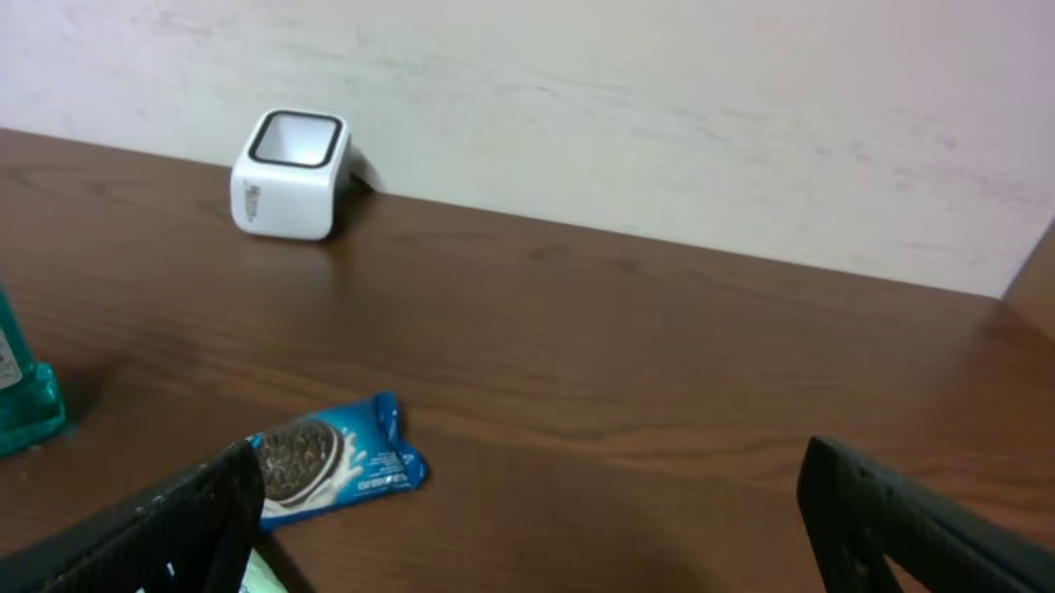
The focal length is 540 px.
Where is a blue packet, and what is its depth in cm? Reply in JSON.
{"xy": [338, 460], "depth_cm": 25.6}
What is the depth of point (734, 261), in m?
0.60
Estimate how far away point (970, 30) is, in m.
0.50
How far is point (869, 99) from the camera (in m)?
0.53
